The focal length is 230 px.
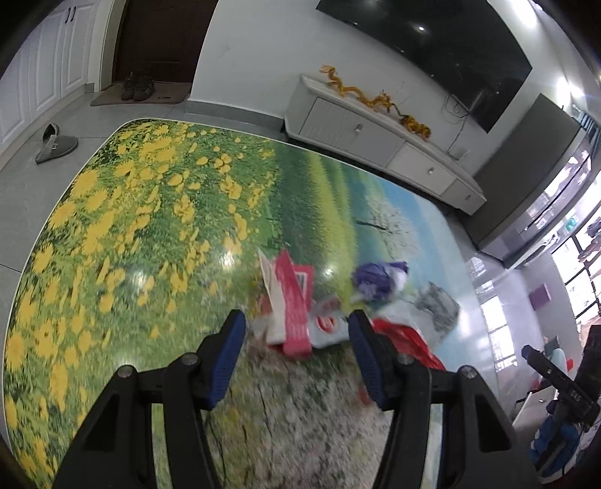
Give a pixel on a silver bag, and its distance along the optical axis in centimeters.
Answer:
(436, 309), 17.0 centimeters

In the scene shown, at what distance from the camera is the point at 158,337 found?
12.4 centimetres

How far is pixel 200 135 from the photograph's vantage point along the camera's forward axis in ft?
0.83

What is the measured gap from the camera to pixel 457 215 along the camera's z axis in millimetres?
1870

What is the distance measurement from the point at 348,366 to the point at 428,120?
175.4 centimetres

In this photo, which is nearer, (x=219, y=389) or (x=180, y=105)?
(x=219, y=389)

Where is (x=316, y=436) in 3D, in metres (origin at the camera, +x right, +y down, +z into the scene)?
(0.013, 0.127, 0.123)

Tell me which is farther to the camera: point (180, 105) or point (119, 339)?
point (180, 105)

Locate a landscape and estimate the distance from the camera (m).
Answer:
(158,211), 0.174 m

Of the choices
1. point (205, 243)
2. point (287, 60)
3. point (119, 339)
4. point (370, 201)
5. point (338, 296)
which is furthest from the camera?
point (287, 60)

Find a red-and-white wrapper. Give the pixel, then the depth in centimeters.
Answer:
(293, 301), 14.8 centimeters

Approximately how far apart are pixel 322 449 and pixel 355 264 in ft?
0.56

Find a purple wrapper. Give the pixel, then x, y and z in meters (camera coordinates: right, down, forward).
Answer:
[379,280], at (0.071, 0.023, 0.190)

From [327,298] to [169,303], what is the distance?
126 millimetres

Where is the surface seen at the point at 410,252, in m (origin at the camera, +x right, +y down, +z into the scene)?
(0.150, -0.001, 0.280)

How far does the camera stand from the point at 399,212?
32.8cm

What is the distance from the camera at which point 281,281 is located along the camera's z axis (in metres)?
0.16

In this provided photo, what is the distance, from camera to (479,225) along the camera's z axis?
163.4cm

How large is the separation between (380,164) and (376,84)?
1.720ft

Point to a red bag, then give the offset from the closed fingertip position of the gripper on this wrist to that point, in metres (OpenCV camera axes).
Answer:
(408,339), offset (0.077, 0.025, 0.009)

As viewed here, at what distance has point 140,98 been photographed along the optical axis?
1.02 meters

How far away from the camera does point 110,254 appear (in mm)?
136

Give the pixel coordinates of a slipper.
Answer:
(55, 143)
